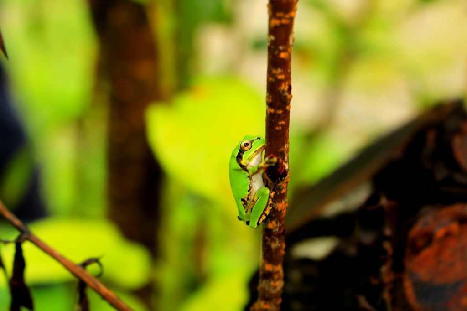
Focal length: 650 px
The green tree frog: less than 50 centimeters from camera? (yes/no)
yes

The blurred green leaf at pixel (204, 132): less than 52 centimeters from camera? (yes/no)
yes

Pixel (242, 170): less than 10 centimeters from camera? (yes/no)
no

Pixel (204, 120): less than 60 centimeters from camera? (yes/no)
yes

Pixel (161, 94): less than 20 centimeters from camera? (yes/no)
no

